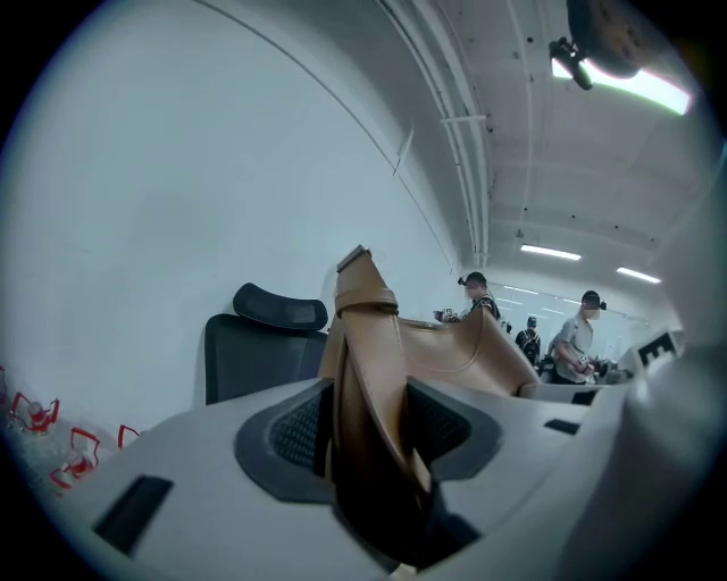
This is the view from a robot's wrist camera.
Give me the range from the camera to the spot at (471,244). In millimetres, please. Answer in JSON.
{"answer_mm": 3041}

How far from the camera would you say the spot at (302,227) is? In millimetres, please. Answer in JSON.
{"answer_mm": 766}

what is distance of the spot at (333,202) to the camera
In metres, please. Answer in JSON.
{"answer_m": 0.861}

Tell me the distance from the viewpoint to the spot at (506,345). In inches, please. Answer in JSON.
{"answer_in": 7.3}

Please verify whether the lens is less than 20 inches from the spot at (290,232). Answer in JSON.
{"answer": false}

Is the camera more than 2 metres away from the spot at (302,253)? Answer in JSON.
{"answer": false}

